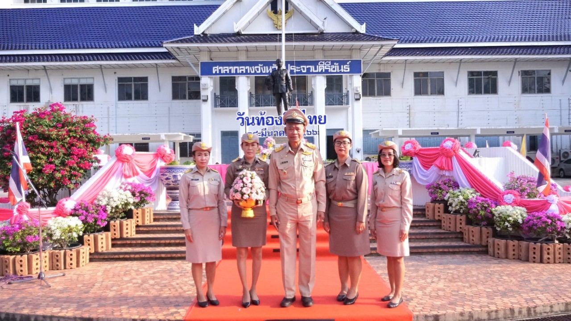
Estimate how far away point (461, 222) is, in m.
8.656
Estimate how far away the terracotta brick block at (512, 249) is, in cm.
760.2
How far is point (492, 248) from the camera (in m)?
7.877
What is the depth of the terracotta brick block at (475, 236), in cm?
824.2
